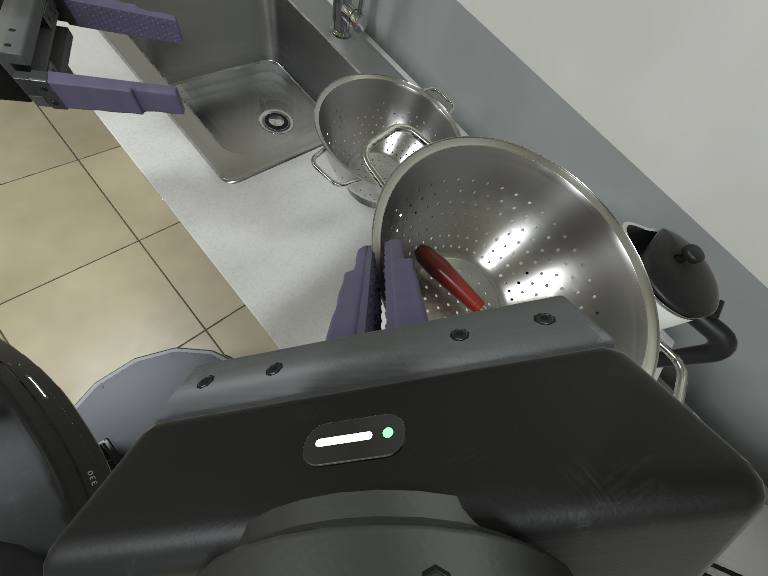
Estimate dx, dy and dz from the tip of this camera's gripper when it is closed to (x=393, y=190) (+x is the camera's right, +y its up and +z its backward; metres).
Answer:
(0.008, 0.051, -0.012)

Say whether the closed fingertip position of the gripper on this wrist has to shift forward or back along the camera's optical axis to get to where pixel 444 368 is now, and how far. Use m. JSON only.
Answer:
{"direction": "back", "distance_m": 0.125}

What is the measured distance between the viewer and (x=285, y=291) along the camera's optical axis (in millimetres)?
420

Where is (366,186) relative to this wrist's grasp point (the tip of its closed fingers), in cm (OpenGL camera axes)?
(-2.5, 12.9, -21.1)

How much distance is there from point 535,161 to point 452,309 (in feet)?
0.53

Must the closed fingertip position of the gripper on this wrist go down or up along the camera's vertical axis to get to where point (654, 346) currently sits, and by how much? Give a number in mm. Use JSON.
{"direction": "down", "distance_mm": 64}

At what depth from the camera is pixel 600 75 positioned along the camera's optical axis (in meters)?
0.43

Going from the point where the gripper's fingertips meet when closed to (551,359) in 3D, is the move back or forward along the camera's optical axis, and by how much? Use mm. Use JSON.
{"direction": "back", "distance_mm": 130}

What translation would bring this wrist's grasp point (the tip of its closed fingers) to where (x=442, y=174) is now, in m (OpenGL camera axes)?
(0.055, 0.086, -0.066)

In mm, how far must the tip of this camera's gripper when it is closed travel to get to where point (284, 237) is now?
320

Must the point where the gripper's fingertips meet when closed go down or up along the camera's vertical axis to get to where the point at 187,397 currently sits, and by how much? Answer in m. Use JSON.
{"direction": "down", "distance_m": 0.049}

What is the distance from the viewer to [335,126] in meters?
0.47

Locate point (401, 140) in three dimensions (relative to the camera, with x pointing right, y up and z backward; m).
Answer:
(0.034, 0.290, -0.529)

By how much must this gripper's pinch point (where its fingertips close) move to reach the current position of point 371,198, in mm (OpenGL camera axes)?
(-19, 122, -242)

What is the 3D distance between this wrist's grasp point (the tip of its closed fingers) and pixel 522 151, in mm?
178

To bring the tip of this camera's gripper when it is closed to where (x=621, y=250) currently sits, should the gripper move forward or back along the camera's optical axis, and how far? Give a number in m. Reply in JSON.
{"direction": "forward", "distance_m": 0.056}

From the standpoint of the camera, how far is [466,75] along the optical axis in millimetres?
580

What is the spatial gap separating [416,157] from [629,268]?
0.687ft

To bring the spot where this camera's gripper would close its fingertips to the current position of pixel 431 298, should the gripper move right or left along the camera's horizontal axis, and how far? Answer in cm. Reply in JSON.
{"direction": "right", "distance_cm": 5.2}

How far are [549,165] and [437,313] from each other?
175 mm
